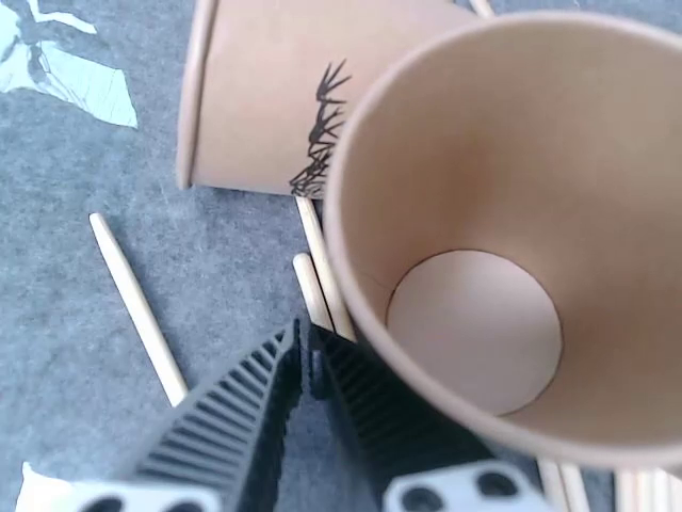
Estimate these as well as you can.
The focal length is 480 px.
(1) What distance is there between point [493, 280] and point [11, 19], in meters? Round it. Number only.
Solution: 0.18
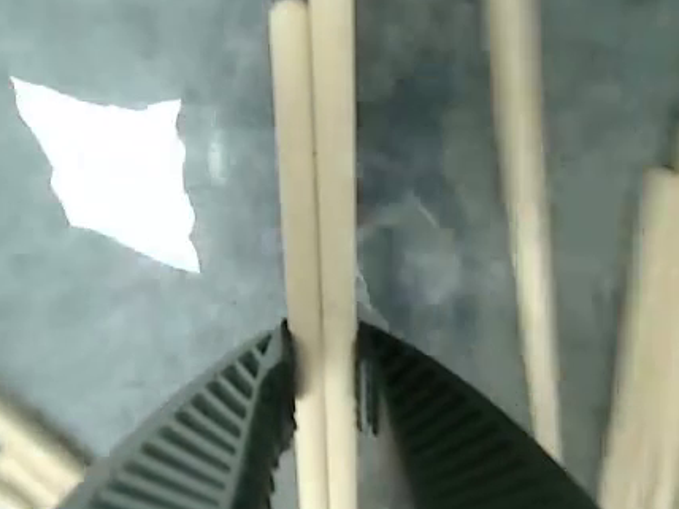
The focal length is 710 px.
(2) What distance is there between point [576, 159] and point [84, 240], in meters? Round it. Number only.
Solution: 0.10
